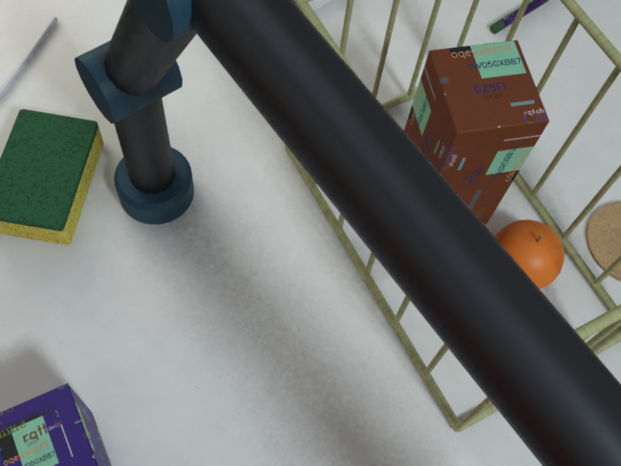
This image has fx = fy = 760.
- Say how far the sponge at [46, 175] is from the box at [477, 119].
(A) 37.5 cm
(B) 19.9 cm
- A
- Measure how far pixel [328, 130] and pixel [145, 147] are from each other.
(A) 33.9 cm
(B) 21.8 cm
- A
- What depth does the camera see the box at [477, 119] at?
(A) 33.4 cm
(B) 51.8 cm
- B
